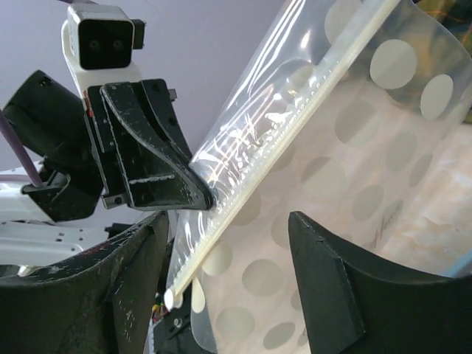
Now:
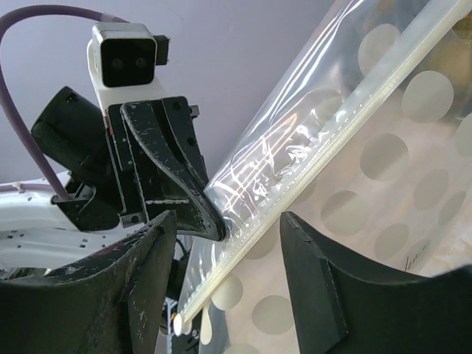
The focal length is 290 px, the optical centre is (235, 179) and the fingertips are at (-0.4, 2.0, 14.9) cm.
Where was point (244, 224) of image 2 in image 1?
[230, 191]
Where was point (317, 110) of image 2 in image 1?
[291, 78]
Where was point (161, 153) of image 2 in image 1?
[144, 132]
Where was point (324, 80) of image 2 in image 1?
[295, 50]
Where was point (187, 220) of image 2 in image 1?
[173, 196]
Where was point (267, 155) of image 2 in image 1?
[248, 125]
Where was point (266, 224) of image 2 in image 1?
[251, 189]
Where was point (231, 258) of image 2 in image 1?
[219, 225]
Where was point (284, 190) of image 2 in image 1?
[265, 154]
